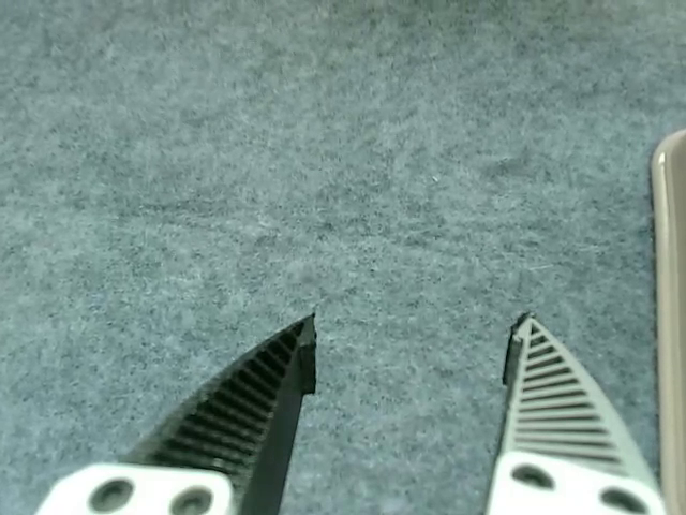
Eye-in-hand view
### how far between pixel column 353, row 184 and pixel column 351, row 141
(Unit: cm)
Around 1.9 cm.

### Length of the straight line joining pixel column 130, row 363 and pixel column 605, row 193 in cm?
Around 18.1 cm.

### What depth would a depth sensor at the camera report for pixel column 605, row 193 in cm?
Around 17.4 cm.

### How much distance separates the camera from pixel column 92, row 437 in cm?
Around 16.7 cm.

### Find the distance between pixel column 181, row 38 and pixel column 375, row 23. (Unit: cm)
Around 9.0 cm.

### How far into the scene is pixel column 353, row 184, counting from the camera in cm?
Around 18.8 cm.

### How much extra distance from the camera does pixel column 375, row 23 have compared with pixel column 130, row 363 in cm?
Around 3.9 cm.

